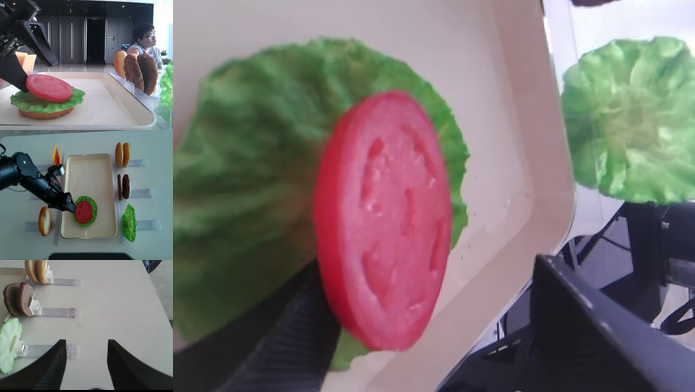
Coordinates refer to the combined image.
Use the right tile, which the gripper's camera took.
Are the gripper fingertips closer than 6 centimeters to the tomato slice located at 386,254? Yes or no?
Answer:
yes
